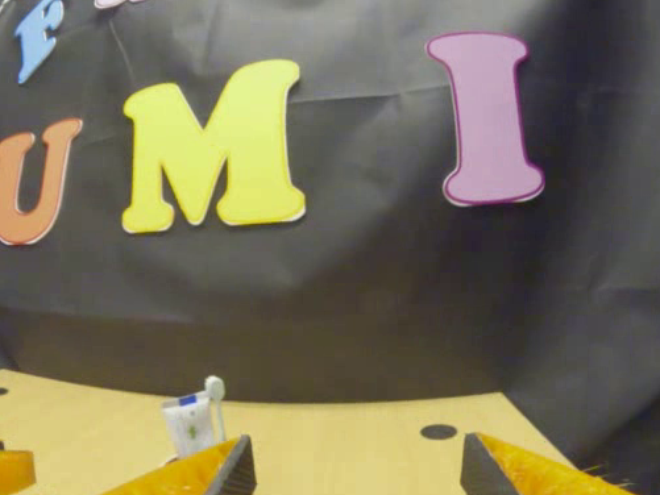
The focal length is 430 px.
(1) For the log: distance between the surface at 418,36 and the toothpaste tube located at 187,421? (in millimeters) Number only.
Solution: 684
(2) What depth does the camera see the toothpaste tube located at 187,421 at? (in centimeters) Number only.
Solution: 29.7
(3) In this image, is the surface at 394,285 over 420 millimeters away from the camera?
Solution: Yes
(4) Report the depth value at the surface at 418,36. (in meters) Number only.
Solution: 0.609
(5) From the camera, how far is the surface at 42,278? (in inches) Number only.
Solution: 30.0
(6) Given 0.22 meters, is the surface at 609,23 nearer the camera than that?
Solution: No
